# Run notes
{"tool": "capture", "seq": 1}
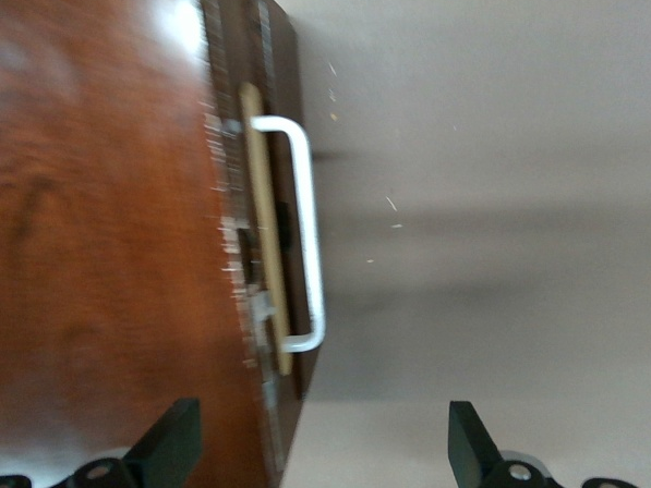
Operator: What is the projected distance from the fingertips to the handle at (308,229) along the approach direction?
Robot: ~11.8 cm
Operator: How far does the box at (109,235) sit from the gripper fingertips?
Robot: ~16.1 cm
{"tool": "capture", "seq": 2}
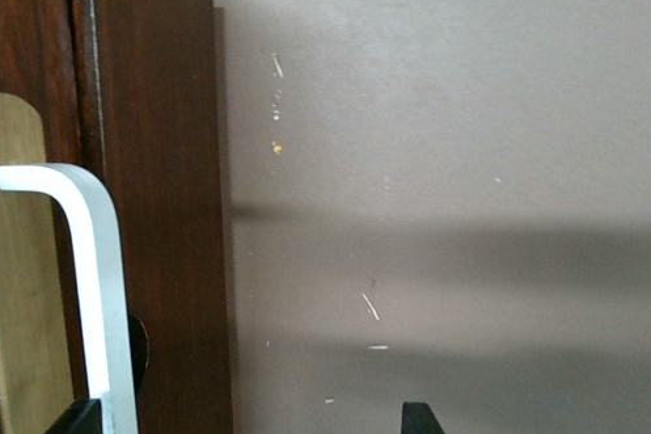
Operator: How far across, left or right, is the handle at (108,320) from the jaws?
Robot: 4.2 cm left
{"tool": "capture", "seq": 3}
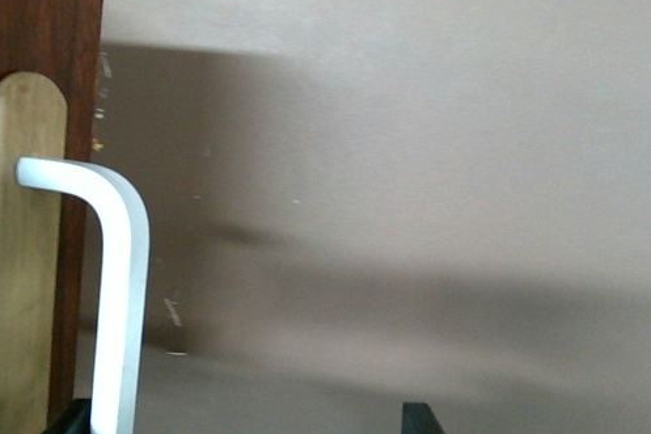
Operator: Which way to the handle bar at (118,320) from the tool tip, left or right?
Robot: left
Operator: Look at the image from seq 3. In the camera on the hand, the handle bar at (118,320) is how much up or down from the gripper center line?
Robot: 4.0 cm up
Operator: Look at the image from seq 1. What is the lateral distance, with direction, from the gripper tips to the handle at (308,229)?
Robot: 1.9 cm left
